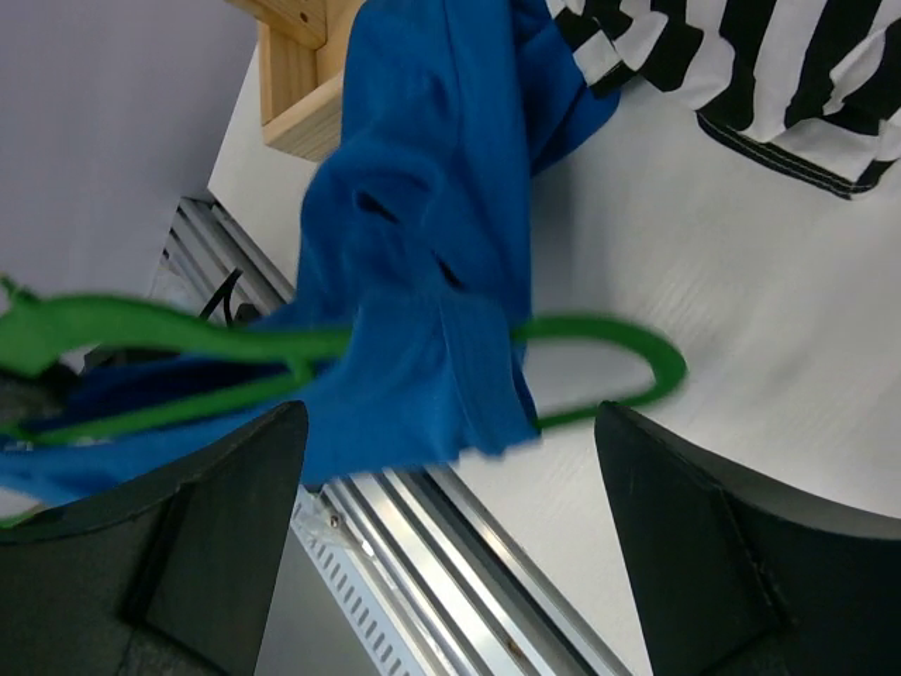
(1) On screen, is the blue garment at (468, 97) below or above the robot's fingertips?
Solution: above
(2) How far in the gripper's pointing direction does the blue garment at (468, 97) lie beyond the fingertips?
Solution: around 7 inches
